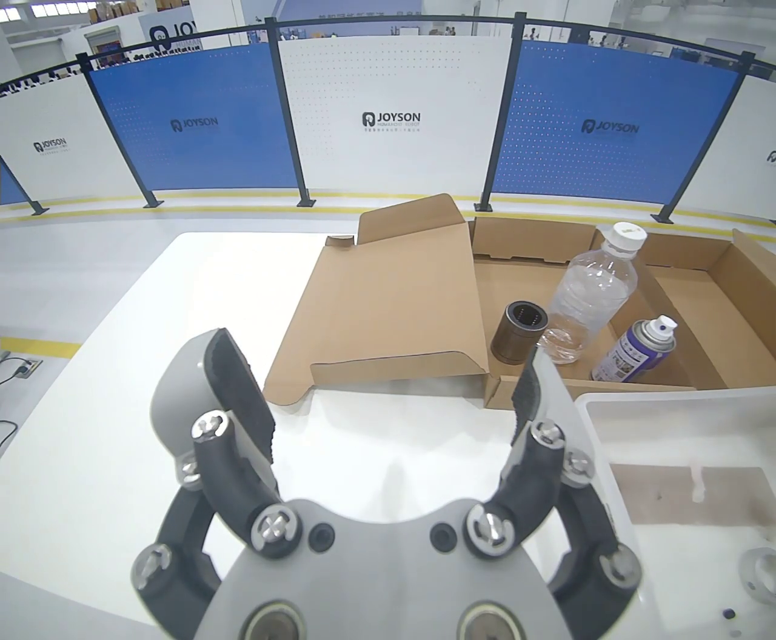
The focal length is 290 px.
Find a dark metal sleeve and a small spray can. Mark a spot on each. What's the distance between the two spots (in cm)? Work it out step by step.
Dark metal sleeve: at (518, 333), depth ~ 33.6 cm
Small spray can: at (636, 353), depth ~ 29.1 cm
Gap in the image plane ~ 11.0 cm
Depth gap = 33.6 - 29.1 = 4.5 cm
Total distance = sqrt(gap in the image plane**2 + depth gap**2) = sqrt(11.0**2 + 4.5**2) = 11.9 cm
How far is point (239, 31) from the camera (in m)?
1.699
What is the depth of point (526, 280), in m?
0.486
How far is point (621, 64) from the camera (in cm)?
157.2
